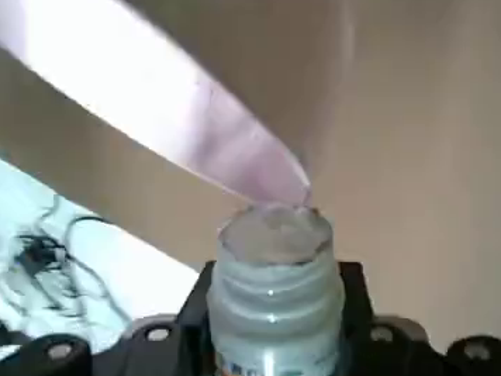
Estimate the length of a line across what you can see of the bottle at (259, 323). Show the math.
Actual span ≈ 2.9 cm
Edges: (210, 323), (342, 323)
Span in pixels = 342 − 210 = 132 px
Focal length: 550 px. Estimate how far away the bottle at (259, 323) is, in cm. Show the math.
Depth = focal length × actual span ÷ span in pixels = 550 × 2.9 ÷ 132 = 12.1 cm
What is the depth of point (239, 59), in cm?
12.4
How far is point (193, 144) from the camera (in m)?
0.27
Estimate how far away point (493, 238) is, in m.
0.40
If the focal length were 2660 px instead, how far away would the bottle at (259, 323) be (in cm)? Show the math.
Depth = focal length × actual span ÷ span in pixels = 2660 × 2.9 ÷ 132 = 58.4 cm
